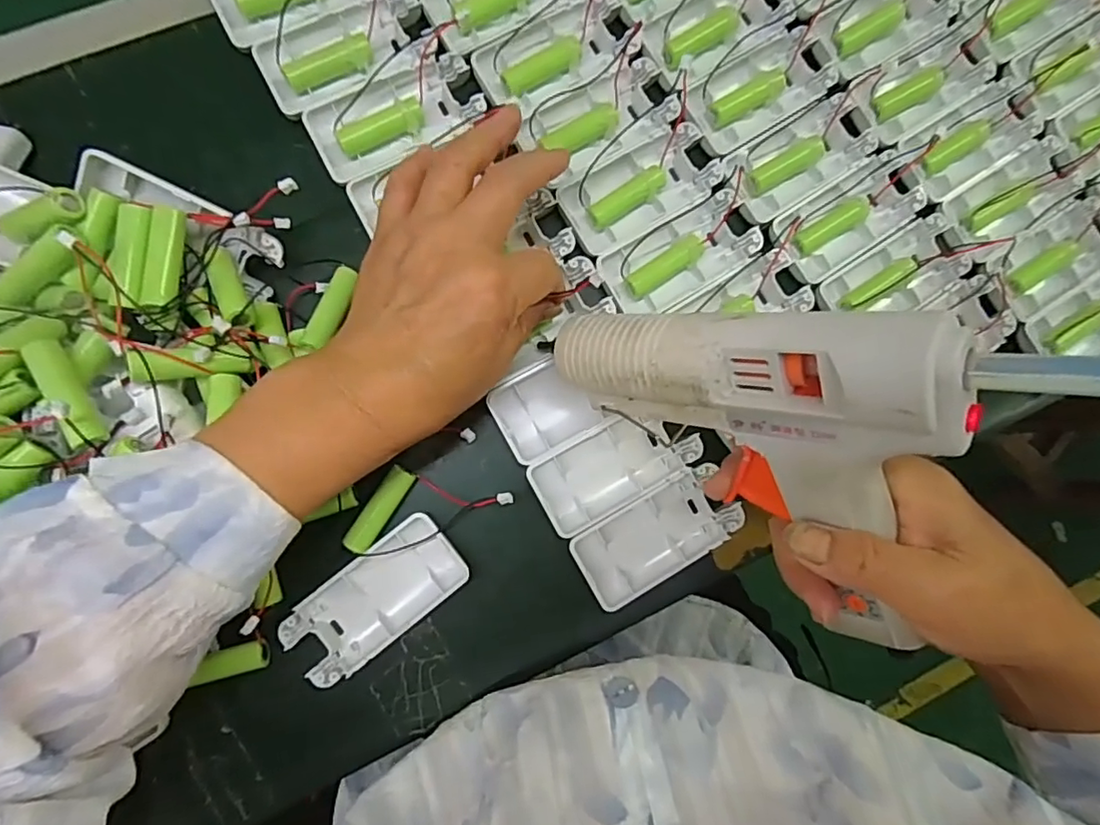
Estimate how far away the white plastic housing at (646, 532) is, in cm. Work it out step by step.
Endpoints: (592, 592), (739, 503)
Physical span ≈ 9.7 cm
Apparent span = √((739 − 592)² + (592 − 503)²) = 172 px
Focal length ≈ 580 px
Distance from the camera = focal length × physical span ÷ apparent span = 580 × 9.7 ÷ 172 = 32.7 cm
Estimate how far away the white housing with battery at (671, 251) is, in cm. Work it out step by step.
Endpoints: (619, 306), (758, 226)
Physical span ≈ 9.3 cm
Apparent span = √((758 − 619)² + (306 − 226)²) = 160 px
Distance from the camera = focal length × physical span ÷ apparent span = 580 × 9.3 ÷ 160 = 33.7 cm
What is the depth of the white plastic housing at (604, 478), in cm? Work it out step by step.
Endpoints: (550, 521), (699, 434)
Physical span ≈ 9.7 cm
Apparent span = √((699 − 550)² + (521 − 434)²) = 173 px
Distance from the camera = focal length × physical span ÷ apparent span = 580 × 9.7 ÷ 173 = 32.5 cm
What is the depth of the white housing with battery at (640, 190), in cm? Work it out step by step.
Endpoints: (580, 243), (719, 164)
Physical span ≈ 9.3 cm
Apparent span = √((719 − 580)² + (243 − 164)²) = 160 px
Distance from the camera = focal length × physical span ÷ apparent span = 580 × 9.3 ÷ 160 = 33.7 cm
